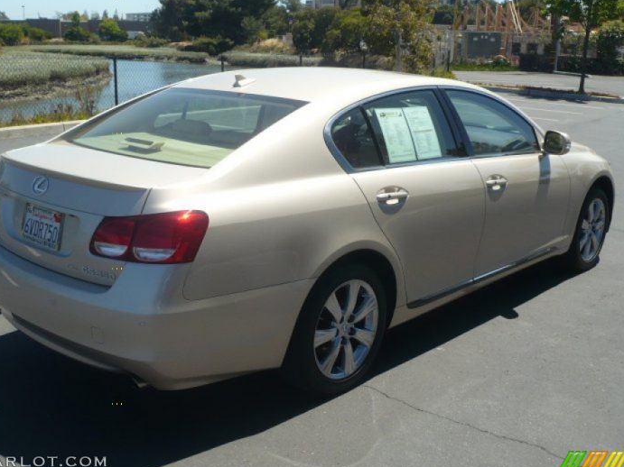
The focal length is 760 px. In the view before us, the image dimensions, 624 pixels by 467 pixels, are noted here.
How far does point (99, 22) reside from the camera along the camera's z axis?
7272 cm

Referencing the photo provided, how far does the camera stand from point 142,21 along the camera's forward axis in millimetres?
67679

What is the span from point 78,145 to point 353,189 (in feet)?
4.98

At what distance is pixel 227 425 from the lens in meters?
3.70

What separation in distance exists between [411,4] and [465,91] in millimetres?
23890

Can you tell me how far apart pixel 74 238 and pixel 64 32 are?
7124 cm

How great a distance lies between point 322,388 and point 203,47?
34.4 m

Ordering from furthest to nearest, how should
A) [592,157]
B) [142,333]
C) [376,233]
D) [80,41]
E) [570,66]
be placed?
[80,41]
[570,66]
[592,157]
[376,233]
[142,333]

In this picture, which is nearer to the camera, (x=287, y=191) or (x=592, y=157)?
(x=287, y=191)

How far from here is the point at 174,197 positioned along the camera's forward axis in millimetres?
3269

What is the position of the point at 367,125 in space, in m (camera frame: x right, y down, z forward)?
(0.31, -0.60, 4.25)

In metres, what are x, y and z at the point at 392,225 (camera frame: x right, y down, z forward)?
(0.43, -0.04, 4.09)

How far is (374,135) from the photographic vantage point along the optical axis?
4245 millimetres

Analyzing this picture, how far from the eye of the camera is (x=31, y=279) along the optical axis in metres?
3.50

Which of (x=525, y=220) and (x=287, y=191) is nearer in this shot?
(x=287, y=191)

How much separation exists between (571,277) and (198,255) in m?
4.01

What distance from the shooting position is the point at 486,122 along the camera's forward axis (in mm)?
5229

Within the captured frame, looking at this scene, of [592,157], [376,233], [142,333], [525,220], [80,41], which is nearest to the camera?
[142,333]

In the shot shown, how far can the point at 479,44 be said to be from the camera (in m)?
51.8

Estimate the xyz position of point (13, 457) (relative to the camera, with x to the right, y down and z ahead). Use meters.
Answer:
(-1.30, 0.98, 3.29)

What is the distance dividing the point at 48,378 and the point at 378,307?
1822 mm

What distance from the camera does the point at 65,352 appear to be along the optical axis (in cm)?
345

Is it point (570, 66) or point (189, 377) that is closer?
point (189, 377)
